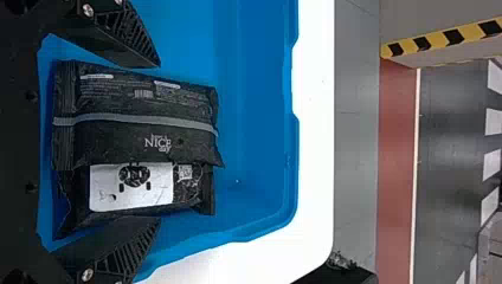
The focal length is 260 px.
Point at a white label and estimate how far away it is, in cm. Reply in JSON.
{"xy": [135, 186], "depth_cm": 22.0}
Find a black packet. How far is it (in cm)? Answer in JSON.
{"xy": [135, 120], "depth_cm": 21.1}
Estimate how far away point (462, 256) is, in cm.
422.6
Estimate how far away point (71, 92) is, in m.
0.20
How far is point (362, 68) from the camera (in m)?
1.98
